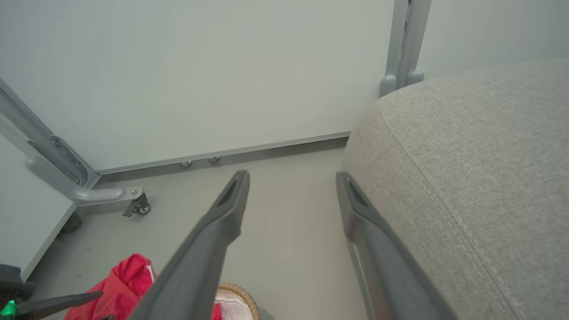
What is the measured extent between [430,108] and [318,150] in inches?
19.06

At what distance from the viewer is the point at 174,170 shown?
0.78 metres

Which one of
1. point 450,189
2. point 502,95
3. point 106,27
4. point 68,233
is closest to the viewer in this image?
point 450,189

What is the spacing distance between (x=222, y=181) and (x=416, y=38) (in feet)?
2.11

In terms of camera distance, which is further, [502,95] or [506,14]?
[506,14]

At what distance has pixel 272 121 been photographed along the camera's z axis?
0.62 m

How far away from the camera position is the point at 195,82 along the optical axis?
1.739ft

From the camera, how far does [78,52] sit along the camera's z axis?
0.47 meters

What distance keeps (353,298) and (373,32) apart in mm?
554

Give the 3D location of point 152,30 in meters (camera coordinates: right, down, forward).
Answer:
(-0.278, -0.274, 0.449)

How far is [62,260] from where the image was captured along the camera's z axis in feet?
1.89

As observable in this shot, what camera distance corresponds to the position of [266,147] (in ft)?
2.23

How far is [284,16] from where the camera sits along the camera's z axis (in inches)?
17.60

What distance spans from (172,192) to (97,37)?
44.9 centimetres

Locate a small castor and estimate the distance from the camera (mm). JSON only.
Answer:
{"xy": [141, 208], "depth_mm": 629}

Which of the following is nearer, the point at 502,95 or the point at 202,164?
the point at 502,95

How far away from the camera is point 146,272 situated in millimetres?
340

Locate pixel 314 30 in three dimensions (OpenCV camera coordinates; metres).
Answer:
(0.066, -0.279, 0.468)
